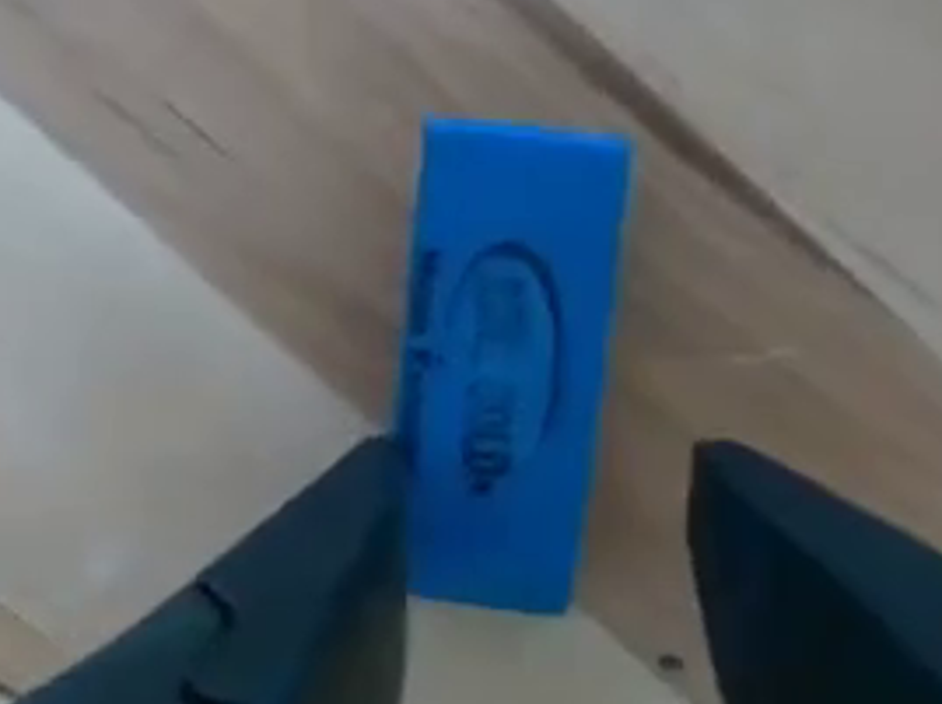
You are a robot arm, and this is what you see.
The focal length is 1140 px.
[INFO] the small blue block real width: 1.9 cm.
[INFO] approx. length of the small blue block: 4.6 cm.
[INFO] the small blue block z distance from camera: 10.4 cm.
